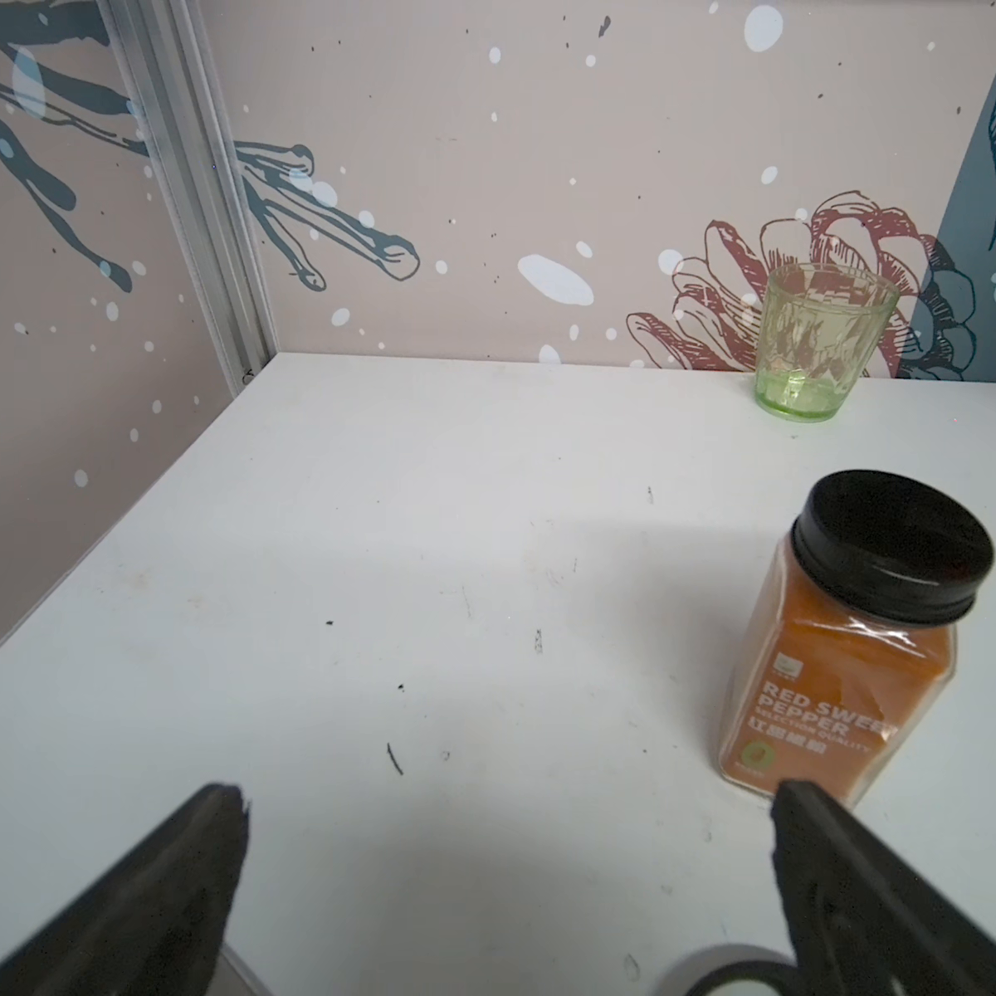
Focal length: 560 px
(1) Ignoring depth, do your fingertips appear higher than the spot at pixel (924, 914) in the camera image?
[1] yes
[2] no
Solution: 1
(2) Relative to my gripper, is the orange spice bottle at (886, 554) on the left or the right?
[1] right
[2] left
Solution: 1
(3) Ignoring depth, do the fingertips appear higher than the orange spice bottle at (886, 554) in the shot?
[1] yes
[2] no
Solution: 2
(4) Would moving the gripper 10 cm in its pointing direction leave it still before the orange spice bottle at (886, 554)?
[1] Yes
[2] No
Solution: 2
